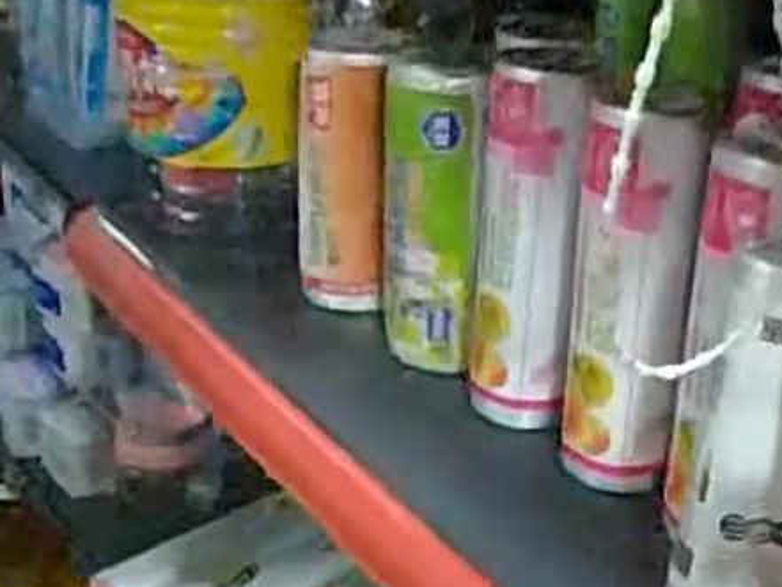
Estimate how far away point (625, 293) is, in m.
0.594
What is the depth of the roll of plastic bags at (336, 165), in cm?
81.9
